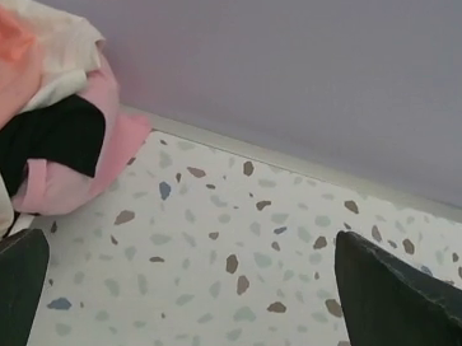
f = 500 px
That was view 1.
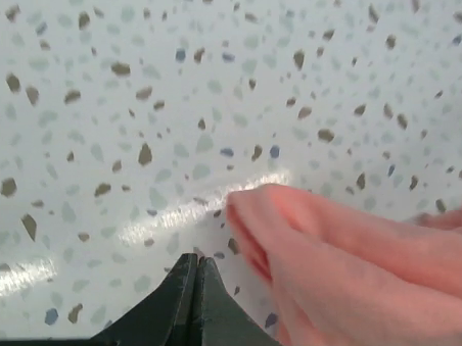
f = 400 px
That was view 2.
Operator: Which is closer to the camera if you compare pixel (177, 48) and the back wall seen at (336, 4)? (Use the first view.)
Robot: The back wall seen at (336, 4).
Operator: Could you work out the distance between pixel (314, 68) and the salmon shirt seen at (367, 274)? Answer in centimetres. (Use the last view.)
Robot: 30.6 cm.
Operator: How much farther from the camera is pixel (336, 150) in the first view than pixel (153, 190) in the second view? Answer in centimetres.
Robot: 16.4 cm.
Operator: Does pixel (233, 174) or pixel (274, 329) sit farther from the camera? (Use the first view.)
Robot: Pixel (233, 174).
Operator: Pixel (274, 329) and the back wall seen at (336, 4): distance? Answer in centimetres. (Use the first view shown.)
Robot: 30.5 cm.
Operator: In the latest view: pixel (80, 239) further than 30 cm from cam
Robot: Yes.
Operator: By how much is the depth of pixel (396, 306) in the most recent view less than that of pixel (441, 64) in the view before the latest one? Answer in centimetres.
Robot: 20.2 cm.
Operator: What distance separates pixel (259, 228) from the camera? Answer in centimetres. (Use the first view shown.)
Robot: 53.0 cm.
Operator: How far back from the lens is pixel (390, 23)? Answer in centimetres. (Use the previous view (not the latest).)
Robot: 44.3 cm.
